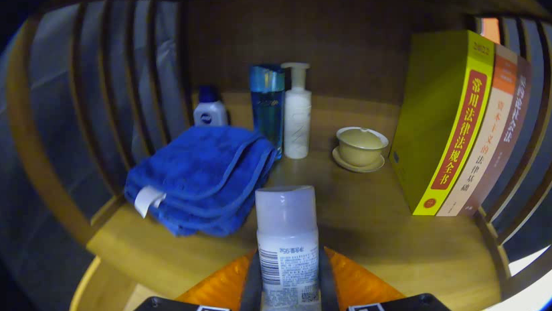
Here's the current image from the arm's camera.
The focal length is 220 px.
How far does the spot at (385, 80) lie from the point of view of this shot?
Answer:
31.3 cm.
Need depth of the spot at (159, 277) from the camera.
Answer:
18.2 cm.
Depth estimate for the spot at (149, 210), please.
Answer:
23.4 cm.
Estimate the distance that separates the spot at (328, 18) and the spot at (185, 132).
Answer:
32.0 cm.
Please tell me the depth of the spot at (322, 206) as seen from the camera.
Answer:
28.2 cm.
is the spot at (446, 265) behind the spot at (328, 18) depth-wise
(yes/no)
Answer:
No.
